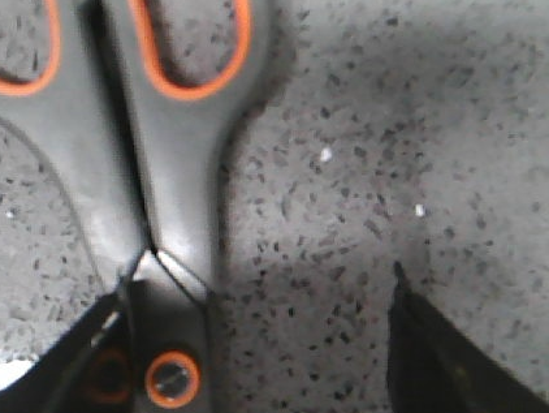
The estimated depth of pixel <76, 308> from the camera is 13.5 cm.
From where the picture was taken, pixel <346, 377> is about 14.1 cm away.
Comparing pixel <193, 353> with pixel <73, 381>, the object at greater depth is pixel <193, 353>.
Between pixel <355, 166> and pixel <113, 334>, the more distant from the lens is pixel <355, 166>.
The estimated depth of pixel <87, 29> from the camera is 13.1 cm.
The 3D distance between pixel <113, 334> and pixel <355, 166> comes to 6.8 cm.
